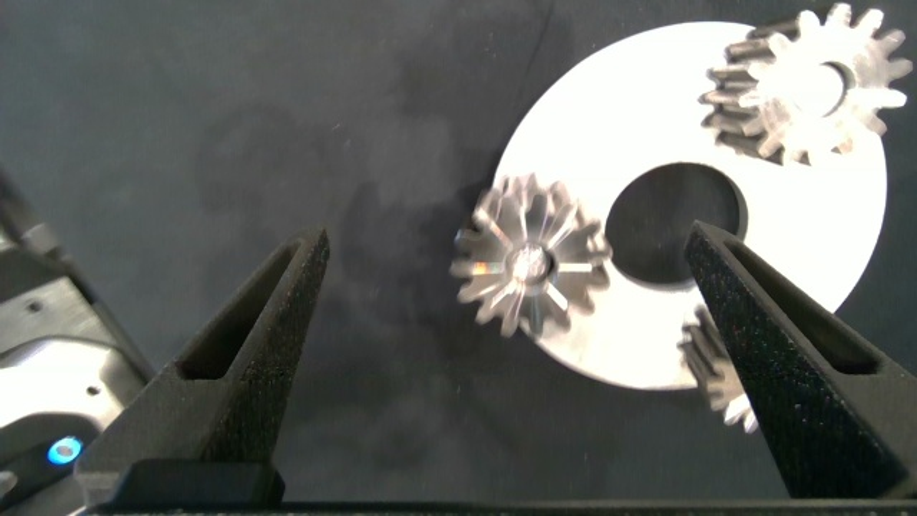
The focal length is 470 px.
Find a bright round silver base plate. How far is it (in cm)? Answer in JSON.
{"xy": [609, 126], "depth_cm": 16.1}
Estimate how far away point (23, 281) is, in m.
0.282
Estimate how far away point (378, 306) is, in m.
0.205
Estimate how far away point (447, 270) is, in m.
0.195
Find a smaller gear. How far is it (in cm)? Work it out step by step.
Position in the image: (533, 258)
Opposite edges: (480, 307), (581, 210)
Span in pixels = sqrt((581 - 480)^2 + (307 - 210)^2) = 140 px
Physical span: about 4.5 cm
Distance from the camera = focal length * physical span / span in pixels = 470 * 4.5 / 140 = 15.1 cm
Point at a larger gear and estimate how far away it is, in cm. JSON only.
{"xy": [800, 93], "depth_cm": 13.0}
